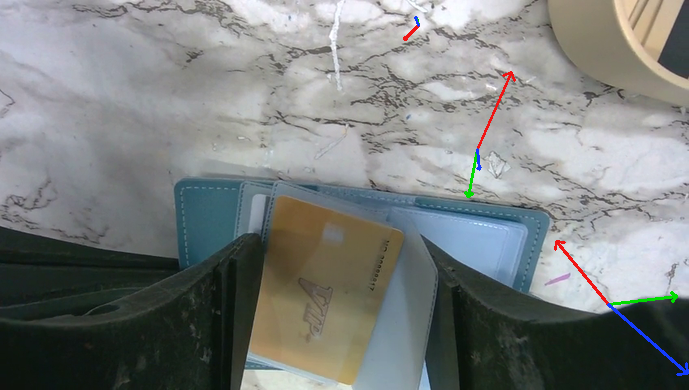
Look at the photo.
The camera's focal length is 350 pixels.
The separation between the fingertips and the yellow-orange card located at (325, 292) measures 0.023 m.
